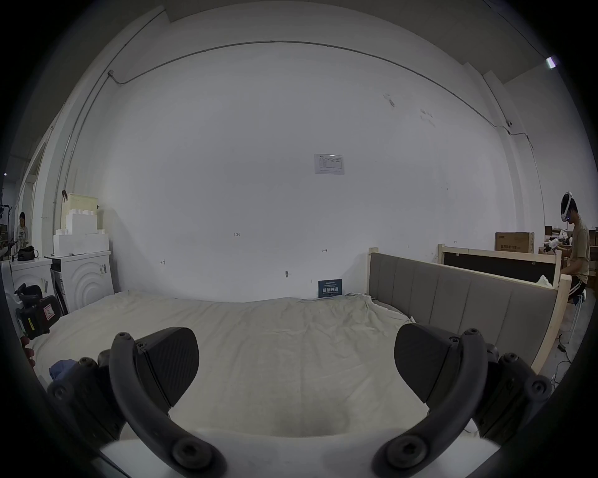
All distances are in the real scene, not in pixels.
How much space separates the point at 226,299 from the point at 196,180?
90.2cm

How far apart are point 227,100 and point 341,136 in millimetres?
1017

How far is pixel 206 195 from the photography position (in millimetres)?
1131

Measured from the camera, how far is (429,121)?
4.308ft

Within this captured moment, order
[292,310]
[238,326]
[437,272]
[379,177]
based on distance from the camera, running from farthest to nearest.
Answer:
1. [379,177]
2. [292,310]
3. [238,326]
4. [437,272]

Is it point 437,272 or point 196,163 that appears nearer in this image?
point 437,272

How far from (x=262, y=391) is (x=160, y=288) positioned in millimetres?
1235

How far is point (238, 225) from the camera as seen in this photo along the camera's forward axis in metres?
1.161

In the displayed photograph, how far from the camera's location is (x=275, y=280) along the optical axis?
119.3 cm

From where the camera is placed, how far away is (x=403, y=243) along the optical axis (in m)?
1.291

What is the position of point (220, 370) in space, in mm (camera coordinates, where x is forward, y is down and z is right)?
(440, 431, -260)

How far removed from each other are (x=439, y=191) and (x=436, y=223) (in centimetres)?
32.5

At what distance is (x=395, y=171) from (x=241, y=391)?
1.656 m

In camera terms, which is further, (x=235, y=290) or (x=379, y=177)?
(x=379, y=177)

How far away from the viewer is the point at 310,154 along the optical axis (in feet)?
3.932

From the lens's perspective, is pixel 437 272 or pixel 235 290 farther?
pixel 235 290

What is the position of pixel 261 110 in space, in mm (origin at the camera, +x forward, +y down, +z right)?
(1148, -1030, -302)

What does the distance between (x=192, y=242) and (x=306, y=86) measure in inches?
62.90

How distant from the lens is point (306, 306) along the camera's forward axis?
1.016 metres

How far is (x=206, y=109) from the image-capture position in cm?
109.6

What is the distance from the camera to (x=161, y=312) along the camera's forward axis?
773mm

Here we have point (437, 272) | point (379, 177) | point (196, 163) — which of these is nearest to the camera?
point (437, 272)

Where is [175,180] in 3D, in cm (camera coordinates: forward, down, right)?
(109.9, -45.2, -94.9)
